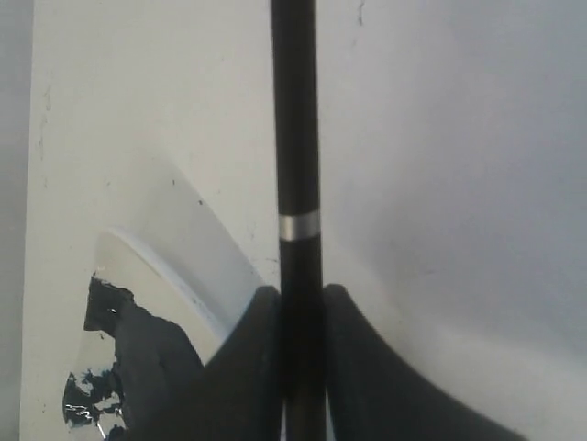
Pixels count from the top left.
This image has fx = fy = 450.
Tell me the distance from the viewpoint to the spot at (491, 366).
Approximately 10.9 cm
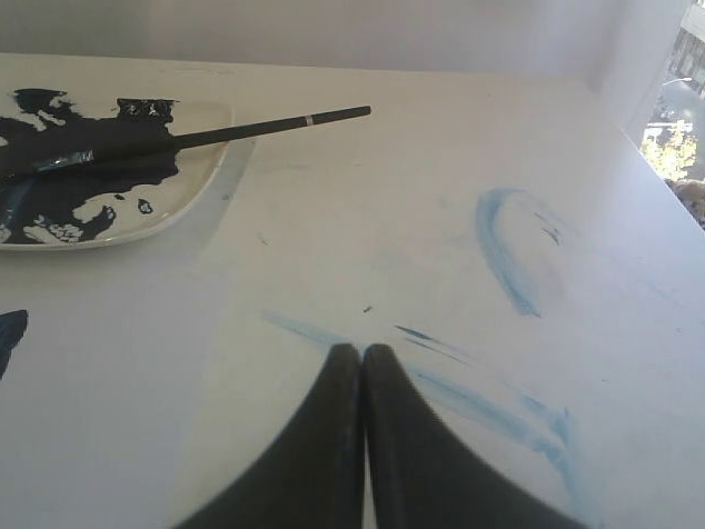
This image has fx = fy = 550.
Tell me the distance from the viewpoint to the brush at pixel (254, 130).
Approximately 47.4 cm
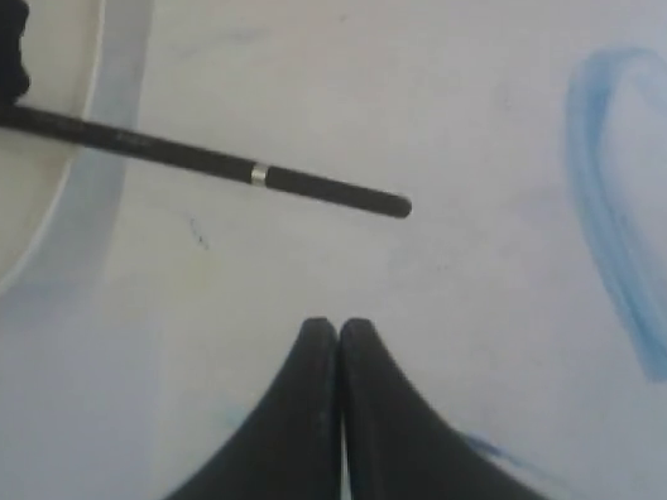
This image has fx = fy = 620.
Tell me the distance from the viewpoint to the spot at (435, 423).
Approximately 8.3 cm
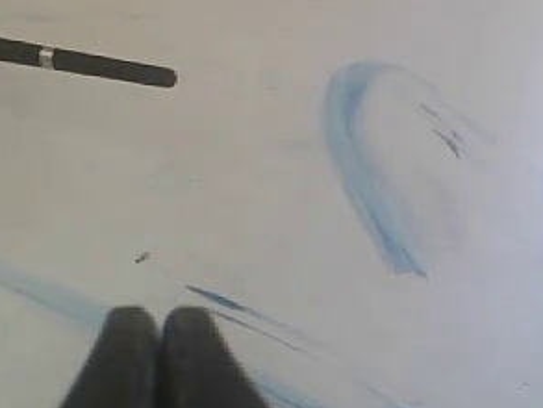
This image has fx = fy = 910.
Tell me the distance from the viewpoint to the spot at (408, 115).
Approximately 45.9 cm
